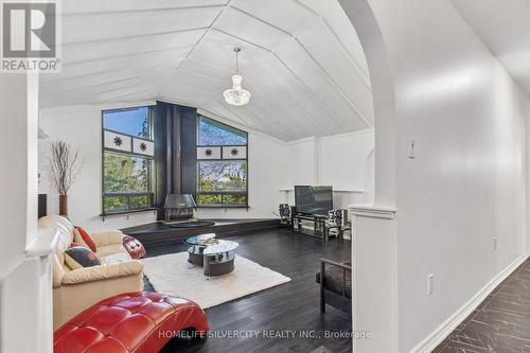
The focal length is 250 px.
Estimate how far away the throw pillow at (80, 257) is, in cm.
258.0
